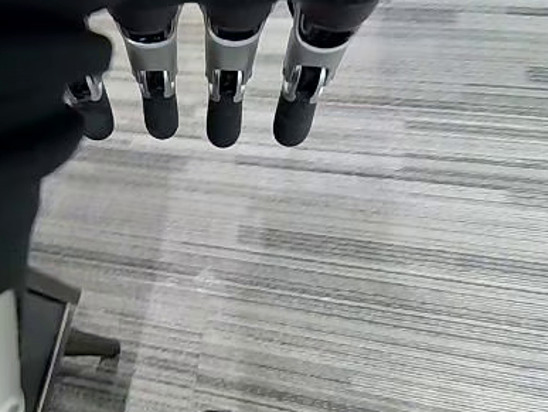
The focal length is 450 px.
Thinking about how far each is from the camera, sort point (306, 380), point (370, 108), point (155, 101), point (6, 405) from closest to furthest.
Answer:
point (6, 405)
point (155, 101)
point (306, 380)
point (370, 108)

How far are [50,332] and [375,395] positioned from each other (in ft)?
1.335

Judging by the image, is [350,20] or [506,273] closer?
[350,20]

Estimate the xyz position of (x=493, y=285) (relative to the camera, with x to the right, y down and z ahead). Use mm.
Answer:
(274, 104, 628)

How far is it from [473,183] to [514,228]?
0.257 ft

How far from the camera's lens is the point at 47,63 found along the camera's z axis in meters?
0.053

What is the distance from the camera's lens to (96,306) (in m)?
0.604

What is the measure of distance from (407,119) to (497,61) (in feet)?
0.541

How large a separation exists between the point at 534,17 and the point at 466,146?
0.253 metres

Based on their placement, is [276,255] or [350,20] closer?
[350,20]

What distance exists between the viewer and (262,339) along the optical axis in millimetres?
593

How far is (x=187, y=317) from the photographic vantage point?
0.601 meters

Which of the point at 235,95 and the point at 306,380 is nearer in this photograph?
the point at 235,95

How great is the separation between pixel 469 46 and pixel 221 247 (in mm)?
493

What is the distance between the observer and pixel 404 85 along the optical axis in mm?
748

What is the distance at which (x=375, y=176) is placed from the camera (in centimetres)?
68.8

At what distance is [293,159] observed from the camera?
2.295 feet

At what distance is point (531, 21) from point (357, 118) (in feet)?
1.008

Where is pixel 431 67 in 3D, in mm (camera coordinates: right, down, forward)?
(233, -210, 761)

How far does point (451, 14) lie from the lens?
799mm

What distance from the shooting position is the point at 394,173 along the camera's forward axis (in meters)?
0.690

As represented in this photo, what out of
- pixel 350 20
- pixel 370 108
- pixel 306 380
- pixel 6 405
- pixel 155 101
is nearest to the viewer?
pixel 6 405

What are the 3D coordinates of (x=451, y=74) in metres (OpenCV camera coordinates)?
(0.260, -0.196, 0.756)
